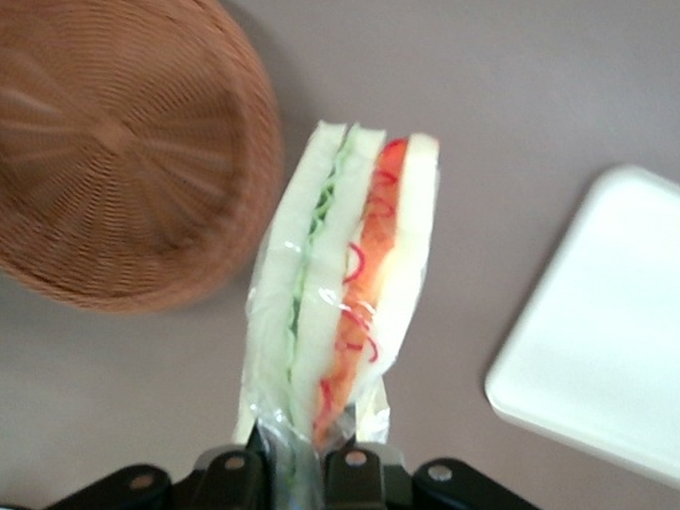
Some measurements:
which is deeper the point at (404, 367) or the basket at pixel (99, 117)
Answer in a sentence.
I think the point at (404, 367).
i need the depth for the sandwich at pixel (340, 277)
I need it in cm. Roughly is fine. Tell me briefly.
13 cm from the camera.
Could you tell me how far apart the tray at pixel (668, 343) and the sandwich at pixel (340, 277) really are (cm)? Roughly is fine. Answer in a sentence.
I get 48 cm.
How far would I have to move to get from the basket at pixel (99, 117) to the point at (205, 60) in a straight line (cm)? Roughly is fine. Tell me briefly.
About 11 cm apart.
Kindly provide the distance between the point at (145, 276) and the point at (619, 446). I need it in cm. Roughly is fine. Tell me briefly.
Straight line: 50 cm.
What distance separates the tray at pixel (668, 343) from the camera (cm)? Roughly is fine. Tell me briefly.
Maybe 48 cm.
